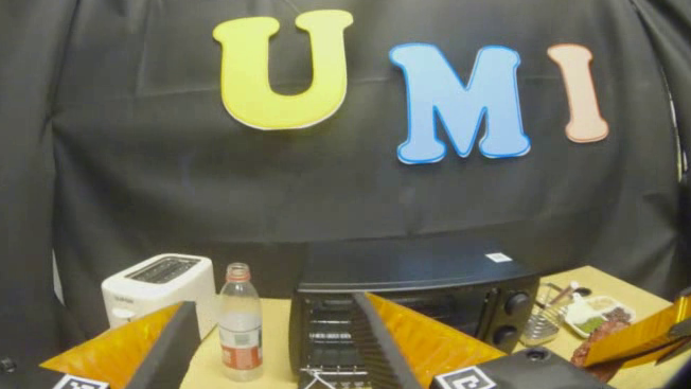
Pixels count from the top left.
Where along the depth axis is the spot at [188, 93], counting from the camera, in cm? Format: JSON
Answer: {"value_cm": 73.4}
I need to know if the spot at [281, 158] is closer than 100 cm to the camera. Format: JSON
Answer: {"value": true}
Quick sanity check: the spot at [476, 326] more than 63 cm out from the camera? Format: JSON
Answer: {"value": false}
